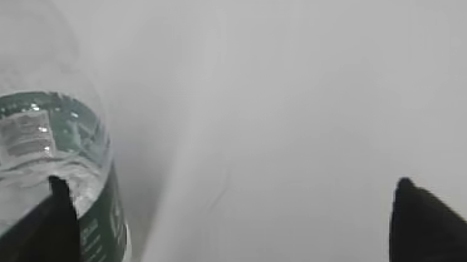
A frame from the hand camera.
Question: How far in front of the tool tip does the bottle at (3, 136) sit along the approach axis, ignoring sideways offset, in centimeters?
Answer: 6.4

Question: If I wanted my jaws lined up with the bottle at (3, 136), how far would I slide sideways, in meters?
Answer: 0.068 to the left

